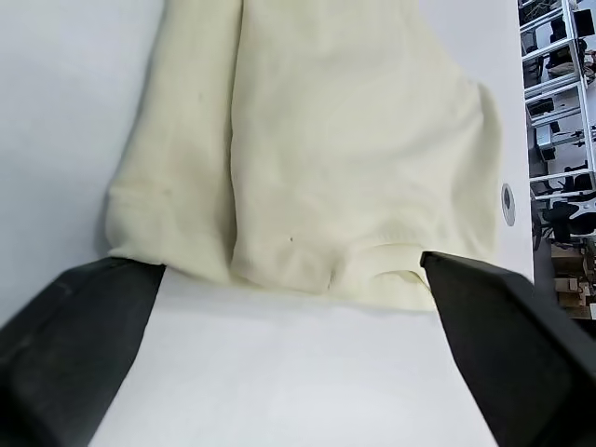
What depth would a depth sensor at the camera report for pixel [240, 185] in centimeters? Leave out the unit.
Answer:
10.6
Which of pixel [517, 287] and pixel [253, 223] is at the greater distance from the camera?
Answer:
pixel [253, 223]
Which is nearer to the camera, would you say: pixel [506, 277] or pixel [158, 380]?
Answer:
pixel [506, 277]
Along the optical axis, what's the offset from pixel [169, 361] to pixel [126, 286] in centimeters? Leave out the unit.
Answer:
-2.2
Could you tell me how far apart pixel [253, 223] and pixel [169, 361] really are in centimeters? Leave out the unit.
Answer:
5.5
